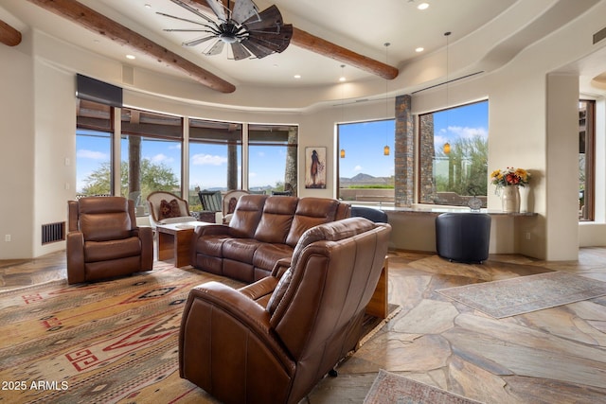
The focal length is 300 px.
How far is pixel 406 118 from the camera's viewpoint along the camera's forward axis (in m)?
6.82

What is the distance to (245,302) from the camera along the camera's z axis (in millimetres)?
1514

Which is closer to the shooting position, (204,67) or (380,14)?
(380,14)

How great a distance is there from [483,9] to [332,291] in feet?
16.6

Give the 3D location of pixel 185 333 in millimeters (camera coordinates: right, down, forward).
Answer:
(-646, 721, 1662)

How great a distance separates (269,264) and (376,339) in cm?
146

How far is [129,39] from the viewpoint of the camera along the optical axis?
4680 millimetres

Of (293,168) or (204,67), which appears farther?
(293,168)

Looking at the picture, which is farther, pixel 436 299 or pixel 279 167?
pixel 279 167

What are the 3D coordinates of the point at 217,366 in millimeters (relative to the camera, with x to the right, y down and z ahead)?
(-437, 841, 1549)

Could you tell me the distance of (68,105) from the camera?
555 cm

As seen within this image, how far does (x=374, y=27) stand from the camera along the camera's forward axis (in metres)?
5.00

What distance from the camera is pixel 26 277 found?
12.7ft

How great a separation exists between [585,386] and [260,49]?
4.21 metres

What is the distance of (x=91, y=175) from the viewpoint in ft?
20.8

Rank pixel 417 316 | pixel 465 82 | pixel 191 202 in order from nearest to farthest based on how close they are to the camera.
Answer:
pixel 417 316
pixel 465 82
pixel 191 202

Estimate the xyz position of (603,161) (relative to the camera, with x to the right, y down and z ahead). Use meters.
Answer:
(5.83, -0.79, 5.89)

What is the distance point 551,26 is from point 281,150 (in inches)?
246

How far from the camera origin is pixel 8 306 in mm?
2947

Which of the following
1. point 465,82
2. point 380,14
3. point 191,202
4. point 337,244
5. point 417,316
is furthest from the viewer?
point 191,202

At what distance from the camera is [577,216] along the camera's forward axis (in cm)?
480

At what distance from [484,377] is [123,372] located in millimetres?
2304

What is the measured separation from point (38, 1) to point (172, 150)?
4.28 meters
